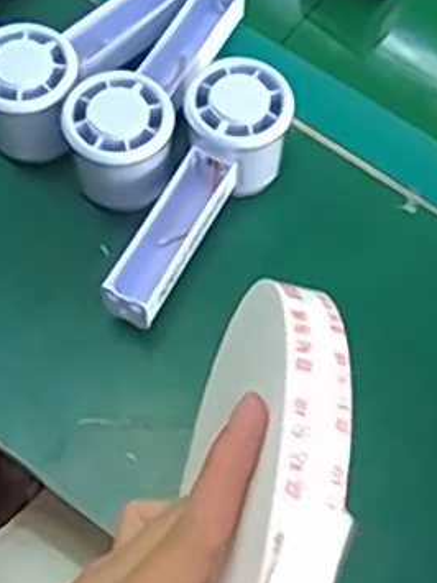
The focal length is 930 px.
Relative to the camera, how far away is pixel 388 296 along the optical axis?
0.525m

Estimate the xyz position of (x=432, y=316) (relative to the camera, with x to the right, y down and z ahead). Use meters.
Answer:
(0.121, 0.014, 0.522)

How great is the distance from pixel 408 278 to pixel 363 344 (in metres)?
0.047

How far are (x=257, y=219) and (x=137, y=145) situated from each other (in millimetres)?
86

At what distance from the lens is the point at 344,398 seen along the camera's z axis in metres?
0.258

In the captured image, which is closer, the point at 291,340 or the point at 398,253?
the point at 291,340

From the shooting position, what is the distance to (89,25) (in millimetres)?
548

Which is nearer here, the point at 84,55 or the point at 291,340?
the point at 291,340

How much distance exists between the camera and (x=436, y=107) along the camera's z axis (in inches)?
22.53

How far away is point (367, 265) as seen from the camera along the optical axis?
529 millimetres

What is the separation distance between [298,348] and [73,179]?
1.088ft

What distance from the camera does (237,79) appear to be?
0.503 meters

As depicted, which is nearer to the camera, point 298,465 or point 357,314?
point 298,465

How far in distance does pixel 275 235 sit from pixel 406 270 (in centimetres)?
7.8

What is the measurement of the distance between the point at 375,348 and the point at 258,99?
151 millimetres

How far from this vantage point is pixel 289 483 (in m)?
0.243

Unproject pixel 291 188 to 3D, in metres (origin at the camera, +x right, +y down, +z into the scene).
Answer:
(0.043, -0.060, 0.536)

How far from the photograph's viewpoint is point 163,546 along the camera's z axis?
0.888 feet

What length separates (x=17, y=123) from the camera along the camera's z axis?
50.7 centimetres

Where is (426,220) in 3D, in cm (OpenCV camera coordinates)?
(12.0, -4.1, 53.2)

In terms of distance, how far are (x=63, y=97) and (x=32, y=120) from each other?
21 millimetres
